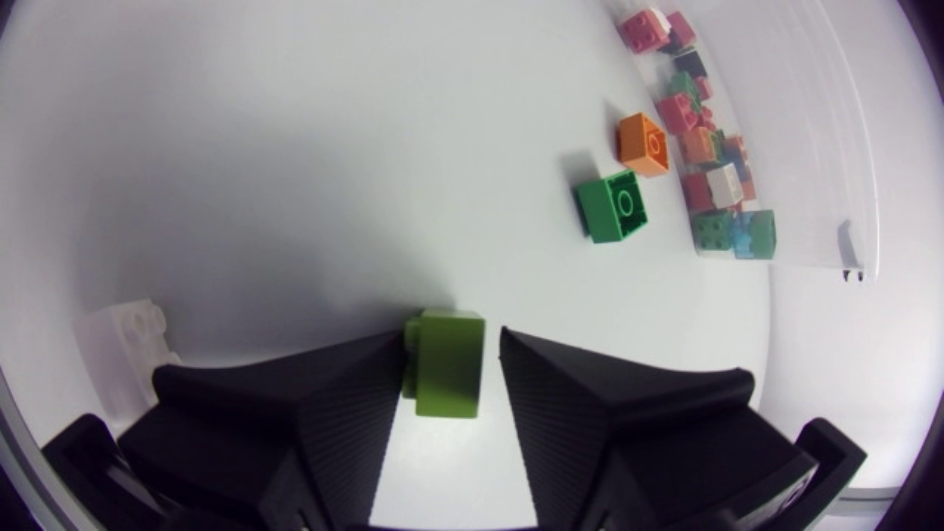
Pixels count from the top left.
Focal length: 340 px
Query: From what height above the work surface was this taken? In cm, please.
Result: It's 11.7 centimetres up.
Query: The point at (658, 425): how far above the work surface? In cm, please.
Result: It's 9.0 centimetres up.
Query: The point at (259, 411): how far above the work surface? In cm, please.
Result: It's 5.6 centimetres up.
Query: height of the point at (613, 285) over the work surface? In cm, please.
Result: Its height is 0.0 centimetres.
